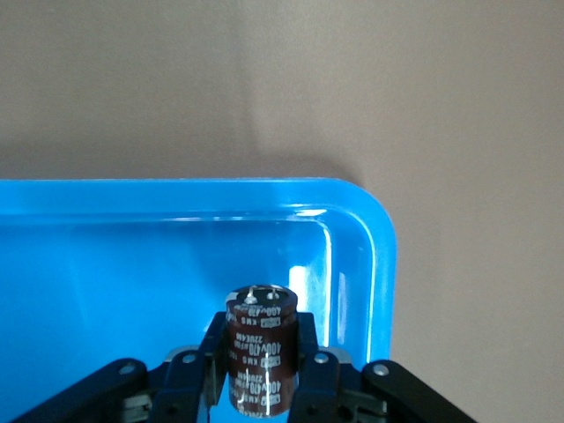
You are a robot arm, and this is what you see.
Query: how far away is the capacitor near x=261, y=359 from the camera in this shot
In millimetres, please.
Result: 126
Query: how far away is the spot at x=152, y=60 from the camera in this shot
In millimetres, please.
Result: 164
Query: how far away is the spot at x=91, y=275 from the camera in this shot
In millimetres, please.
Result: 178
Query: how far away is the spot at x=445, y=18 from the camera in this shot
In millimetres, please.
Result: 175
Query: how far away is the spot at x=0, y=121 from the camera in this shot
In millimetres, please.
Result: 162
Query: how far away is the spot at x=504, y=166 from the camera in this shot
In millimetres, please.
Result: 193
